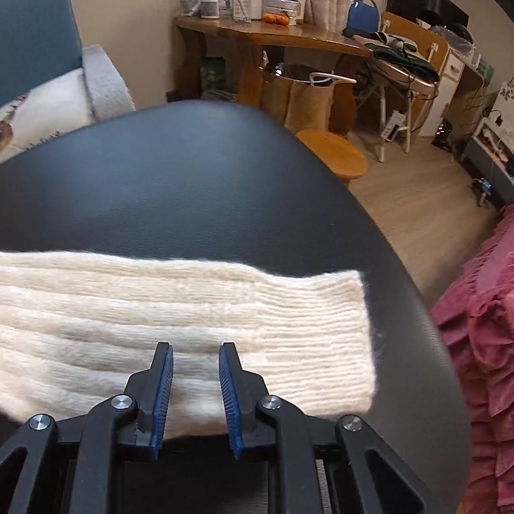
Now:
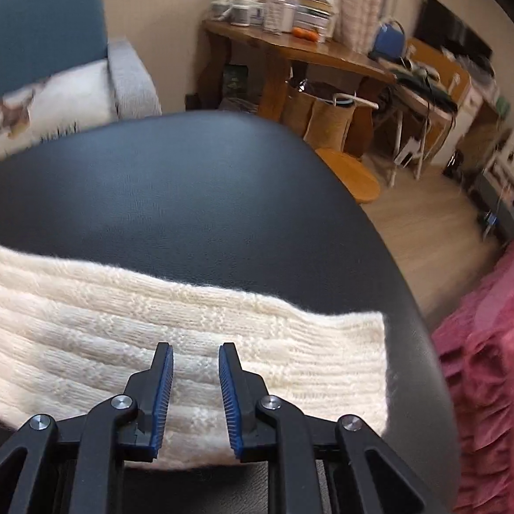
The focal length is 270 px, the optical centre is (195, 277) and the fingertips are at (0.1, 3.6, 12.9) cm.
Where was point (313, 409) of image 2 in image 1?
[290, 373]
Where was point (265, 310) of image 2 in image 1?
[231, 277]
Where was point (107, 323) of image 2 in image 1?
[83, 305]
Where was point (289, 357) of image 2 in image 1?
[259, 321]
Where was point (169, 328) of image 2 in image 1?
[139, 302]
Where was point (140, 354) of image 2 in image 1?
[113, 329]
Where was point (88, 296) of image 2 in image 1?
[66, 282]
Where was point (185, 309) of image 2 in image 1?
[153, 283]
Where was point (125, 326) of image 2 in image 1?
[99, 305]
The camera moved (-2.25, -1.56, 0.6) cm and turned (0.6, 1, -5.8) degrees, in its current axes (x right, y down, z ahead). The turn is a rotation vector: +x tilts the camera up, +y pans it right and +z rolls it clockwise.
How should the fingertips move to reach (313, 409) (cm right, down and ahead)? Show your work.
Match in image 1: (290, 373)
Lens distortion: too large to triangulate
Estimated depth ≈ 12.4 cm
Right of the camera ≈ 6.4 cm
Down from the camera ≈ 7.2 cm
Offset = (right, down, depth) - fingertips = (6.4, 7.2, 12.4) - (0.1, 3.6, 12.9) = (6.3, 3.6, -0.5) cm
Is that point where the fingertips would close? no
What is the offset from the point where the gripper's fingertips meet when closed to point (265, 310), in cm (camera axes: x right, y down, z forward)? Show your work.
Match in image 1: (231, 277)
Lens distortion: small
Corrected for the turn = (231, 277) rotated by (-0.6, -1, 5.8) degrees = (226, 283)
Disparity in x = 226 - 265 = -39 px
Pixels from centre = 226 - 195 = 31 px
Depth = (focal length * move right - pixels from centre * move ahead) / disparity = (270 * (-2.25) - 31 * 0.6) / (-39) = (-607.5 - 18.6) / (-39) = -626.1 / (-39) = 16.1 cm
Right of the camera = (x - centre x) * depth / focal length = (265 - 195) * 16.1 / 270 = 4.2 cm
Down from the camera = (y - centre y) * depth / focal length = (310 - 277) * 16.1 / 270 = 2.0 cm
Offset = (right, down, depth) - fingertips = (4.2, 2.0, 16.1) - (0.1, 3.6, 12.9) = (4.1, -1.6, 3.2) cm
Is that point where the fingertips would close? no
